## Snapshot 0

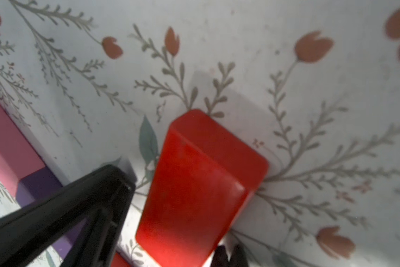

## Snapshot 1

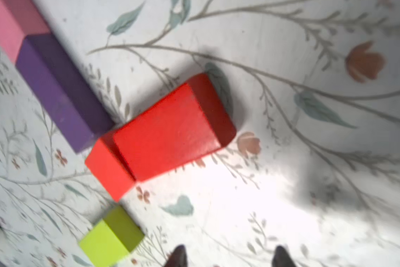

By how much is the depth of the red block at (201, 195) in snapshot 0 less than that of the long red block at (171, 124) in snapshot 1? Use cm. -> 2.8 centimetres
